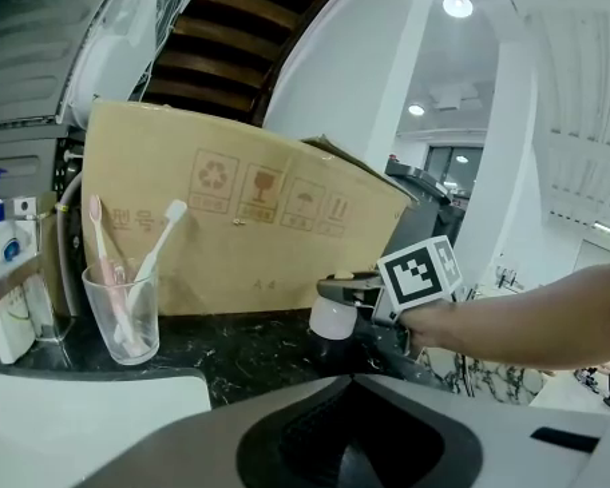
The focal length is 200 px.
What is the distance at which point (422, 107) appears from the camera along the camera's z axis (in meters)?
4.736

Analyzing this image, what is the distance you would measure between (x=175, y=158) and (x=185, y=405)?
25.8 centimetres

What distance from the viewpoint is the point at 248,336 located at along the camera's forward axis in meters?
0.273

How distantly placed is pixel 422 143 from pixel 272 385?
23.854 ft

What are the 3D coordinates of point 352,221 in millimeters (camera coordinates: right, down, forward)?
(80, -41, 344)

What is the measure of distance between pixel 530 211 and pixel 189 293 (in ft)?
21.023

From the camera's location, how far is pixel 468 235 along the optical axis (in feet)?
3.103

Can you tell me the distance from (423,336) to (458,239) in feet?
3.629

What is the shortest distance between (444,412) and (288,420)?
6.2 centimetres

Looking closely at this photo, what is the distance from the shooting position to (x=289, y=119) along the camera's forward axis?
4.196 ft

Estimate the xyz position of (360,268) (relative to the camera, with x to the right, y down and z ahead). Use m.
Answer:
(0.114, 0.049, 0.405)

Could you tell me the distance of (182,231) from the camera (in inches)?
9.87

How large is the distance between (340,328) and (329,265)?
0.117m

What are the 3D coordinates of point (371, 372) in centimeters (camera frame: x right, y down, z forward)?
(8.6, 17.5, 23.0)

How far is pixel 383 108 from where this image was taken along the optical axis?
567 mm

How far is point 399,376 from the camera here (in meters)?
0.223

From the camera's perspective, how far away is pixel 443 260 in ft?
0.597

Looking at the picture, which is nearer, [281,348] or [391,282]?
[391,282]

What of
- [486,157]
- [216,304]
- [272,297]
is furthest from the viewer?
[486,157]

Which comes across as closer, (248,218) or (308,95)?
(248,218)

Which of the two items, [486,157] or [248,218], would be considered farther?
[486,157]

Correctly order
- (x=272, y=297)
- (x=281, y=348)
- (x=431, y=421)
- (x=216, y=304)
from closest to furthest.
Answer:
(x=431, y=421)
(x=281, y=348)
(x=216, y=304)
(x=272, y=297)

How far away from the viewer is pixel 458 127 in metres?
4.130
